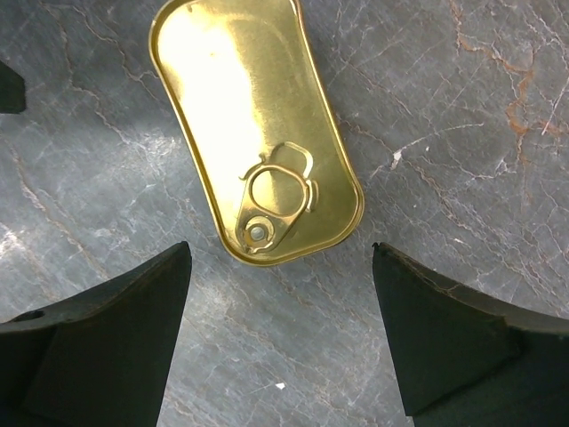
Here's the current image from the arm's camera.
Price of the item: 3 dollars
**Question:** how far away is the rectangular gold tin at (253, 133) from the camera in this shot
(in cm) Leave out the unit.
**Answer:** 12.5

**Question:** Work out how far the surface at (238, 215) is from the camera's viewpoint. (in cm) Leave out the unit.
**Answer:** 12.9

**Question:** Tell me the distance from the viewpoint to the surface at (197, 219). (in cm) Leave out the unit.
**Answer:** 18.0

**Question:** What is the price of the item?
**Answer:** The item costs 3 dollars.

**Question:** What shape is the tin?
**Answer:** The tin is a rectangle with rounded corners.

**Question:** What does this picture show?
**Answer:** A closed metal tin with a pull tab lies on a grey, veined surface, with dark gripper fingers at the bottom of the view.

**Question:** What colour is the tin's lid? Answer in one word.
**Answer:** Gold

